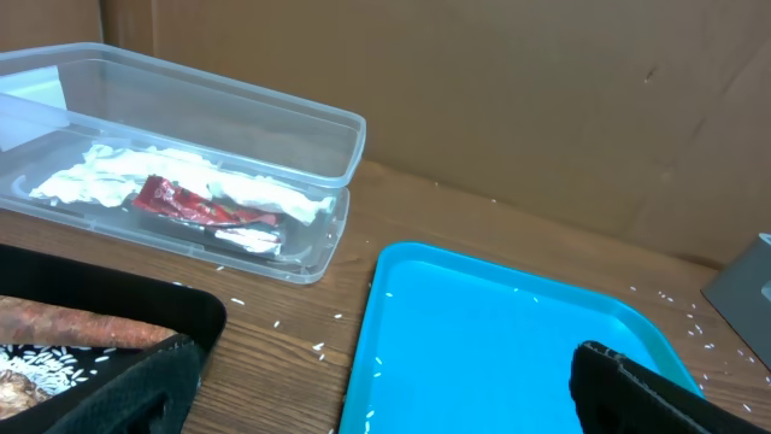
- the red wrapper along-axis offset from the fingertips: 23.2 centimeters
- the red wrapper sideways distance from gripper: left by 18.8 centimeters
